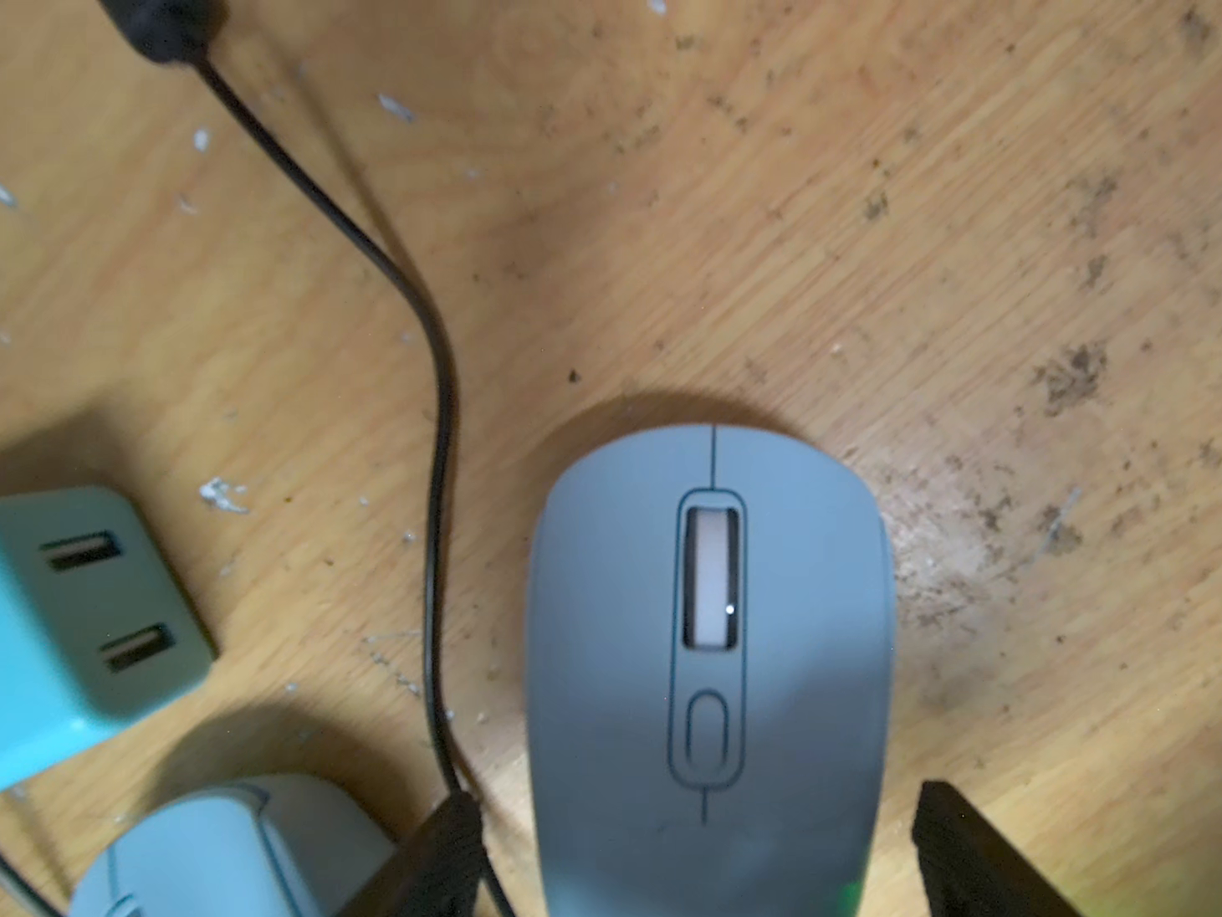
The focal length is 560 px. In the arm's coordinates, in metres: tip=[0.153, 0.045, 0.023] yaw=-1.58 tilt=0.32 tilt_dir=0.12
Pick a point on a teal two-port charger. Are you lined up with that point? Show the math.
Teal two-port charger: at (19, 624)
Spot straight below the gripper: (715, 822)
Error right in the image ≈ -0.111 m
Error up in the image ≈ 0.031 m
Image right, in the arm's axes = (cos(yaw), sin(yaw)) = (cos(-1.58), sin(-1.58)) = (-0.009, -1.000)
Image up, in the arm's axes = (-sin(yaw), cos(yaw)) = (1.000, -0.009)
Move = error right × image right + error up × image up = -0.111 × (-0.009, -1.000) + 0.031 × (1.000, -0.009) = (0.032, 0.111) m
Target = tip + move = (0.153, 0.045) + (0.032, 0.111) = (0.185, 0.156) m
Distance to move = √(0.032² + 0.111²) = 0.116 m
Lined up (within 0.02 m)? 0.116 ≥ 0.02, so no
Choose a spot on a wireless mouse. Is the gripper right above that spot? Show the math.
Wireless mouse: at (706, 679)
Spot straight below the gripper: (715, 822)
Error right in the image ≈ -0.001 m
Error up in the image ≈ 0.028 m
Image right, in the arm's axes = (cos(yaw), sin(yaw)) = (cos(-1.58), sin(-1.58)) = (-0.009, -1.000)
Image up, in the arm's axes = (-sin(yaw), cos(yaw)) = (1.000, -0.009)
Move = error right × image right + error up × image up = -0.001 × (-0.009, -1.000) + 0.028 × (1.000, -0.009) = (0.028, 0.001) m
Target = tip + move = (0.153, 0.045) + (0.028, 0.001) = (0.181, 0.046) m
Distance to move = √(0.028² + 0.001²) = 0.028 m
Lined up (within 0.02 m)? 0.028 ≥ 0.02, so no
